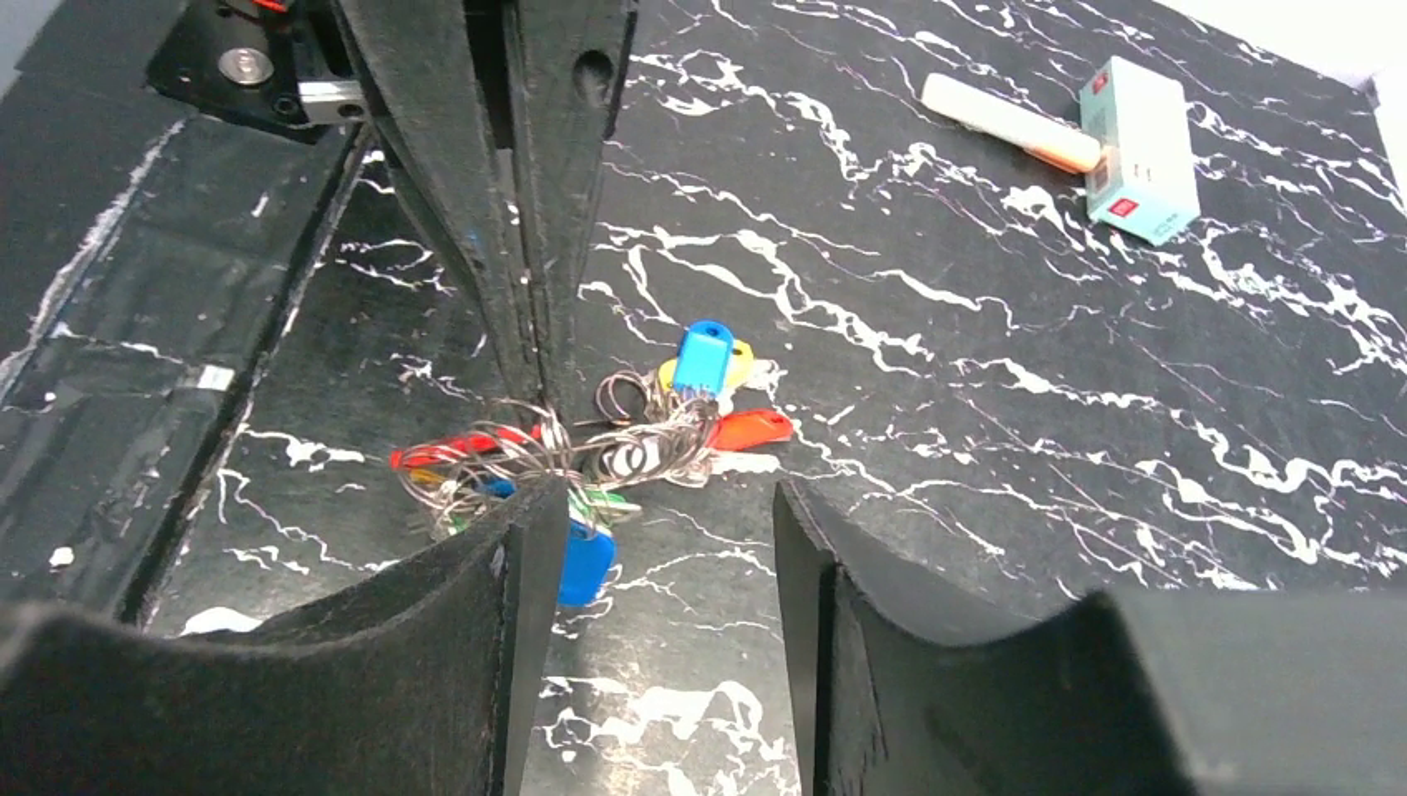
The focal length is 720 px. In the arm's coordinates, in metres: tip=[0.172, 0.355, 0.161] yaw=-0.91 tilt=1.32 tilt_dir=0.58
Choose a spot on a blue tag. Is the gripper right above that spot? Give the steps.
Blue tag: at (705, 349)
Going straight down, the gripper lands at: (572, 605)
Error right in the picture ≈ 0.048 m
Error up in the picture ≈ 0.107 m
Picture right, in the arm's axes = (cos(yaw), sin(yaw)) = (cos(-0.91), sin(-0.91)) = (0.614, -0.790)
Picture up, in the arm's axes = (-sin(yaw), cos(yaw)) = (0.790, 0.614)
Move = error right · picture right + error up · picture up = 0.048 · (0.614, -0.790) + 0.107 · (0.790, 0.614) = (0.114, 0.028) m
New position = tip + move = (0.172, 0.355) + (0.114, 0.028) = (0.286, 0.383) m
Length of the move = √(0.114² + 0.028²) = 0.117 m
Lined up (within 0.02 m)? 0.117 ≥ 0.02, so no
